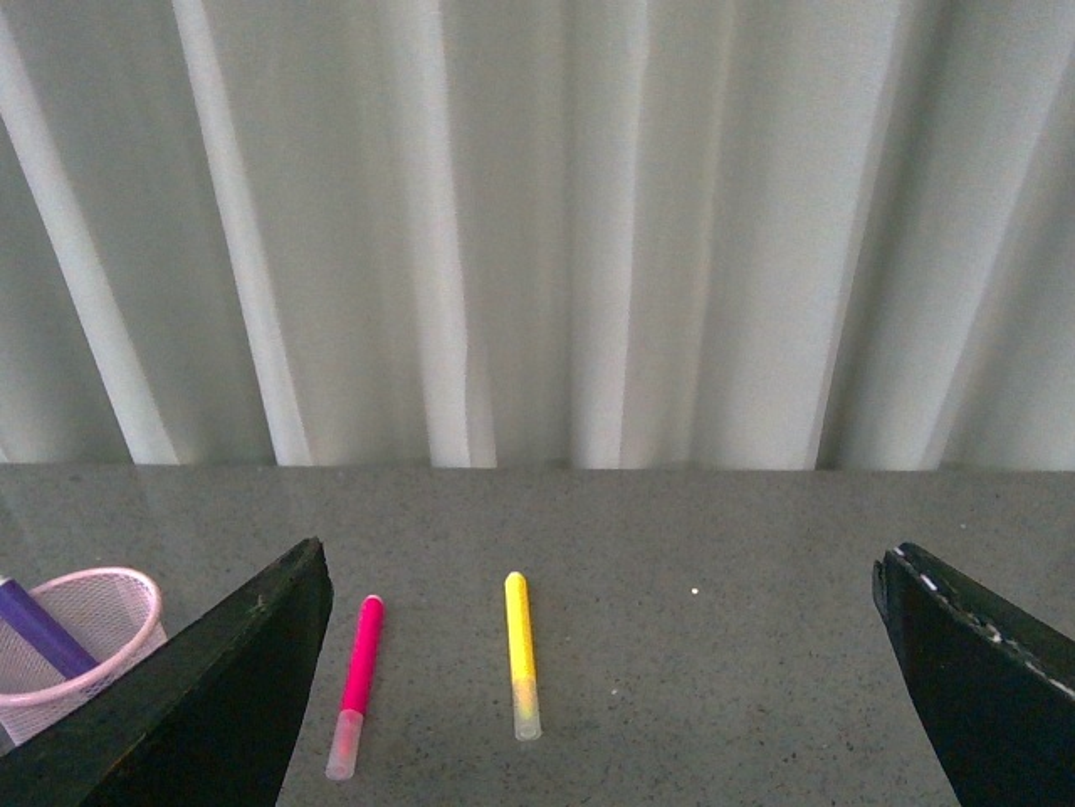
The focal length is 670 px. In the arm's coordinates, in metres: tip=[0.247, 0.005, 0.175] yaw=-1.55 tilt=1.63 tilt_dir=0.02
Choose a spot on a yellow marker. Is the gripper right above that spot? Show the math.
Yellow marker: pixel (521, 643)
Spot straight below the gripper: below the picture
Gap right in the picture ≈ -0.028 m
Gap up in the picture ≈ 0.246 m
Picture right, in the arm's axes = (cos(yaw), sin(yaw)) = (cos(-1.55), sin(-1.55)) = (0.021, -1.000)
Picture up, in the arm's axes = (-sin(yaw), cos(yaw)) = (1.000, 0.021)
Move = gap right * picture right + gap up * picture up = -0.028 * (0.021, -1.000) + 0.246 * (1.000, 0.021) = (0.245, 0.033) m
Goal = tip + move = (0.247, 0.005) + (0.245, 0.033) = (0.492, 0.038) m
Distance to move = sqrt(0.245^2 + 0.033^2) = 0.247 m
Lined up (within 0.02 m)? 0.247 >= 0.02, so no
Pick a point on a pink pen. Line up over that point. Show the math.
Pink pen: pixel (363, 656)
Spot straight below the gripper: below the picture
Gap right in the picture ≈ -0.131 m
Gap up in the picture ≈ 0.236 m
Picture right, in the arm's axes = (cos(yaw), sin(yaw)) = (cos(-1.55), sin(-1.55)) = (0.021, -1.000)
Picture up, in the arm's axes = (-sin(yaw), cos(yaw)) = (1.000, 0.021)
Move = gap right * picture right + gap up * picture up = -0.131 * (0.021, -1.000) + 0.236 * (1.000, 0.021) = (0.233, 0.136) m
Goal = tip + move = (0.247, 0.005) + (0.233, 0.136) = (0.480, 0.141) m
Distance to move = sqrt(0.233^2 + 0.136^2) = 0.270 m
Lined up before moving (within 0.02 m)? 0.270 >= 0.02, so no
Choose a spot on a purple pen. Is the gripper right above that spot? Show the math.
Purple pen: pixel (20, 609)
Spot straight below the gripper: below the picture
Gap right in the picture ≈ -0.281 m
Gap up in the picture ≈ 0.179 m
Picture right, in the arm's axes = (cos(yaw), sin(yaw)) = (cos(-1.55), sin(-1.55)) = (0.021, -1.000)
Picture up, in the arm's axes = (-sin(yaw), cos(yaw)) = (1.000, 0.021)
Move = gap right * picture right + gap up * picture up = -0.281 * (0.021, -1.000) + 0.179 * (1.000, 0.021) = (0.173, 0.285) m
Goal = tip + move = (0.247, 0.005) + (0.173, 0.285) = (0.420, 0.290) m
Distance to move = sqrt(0.173^2 + 0.285^2) = 0.333 m
Lined up (within 0.02 m)? 0.333 >= 0.02, so no
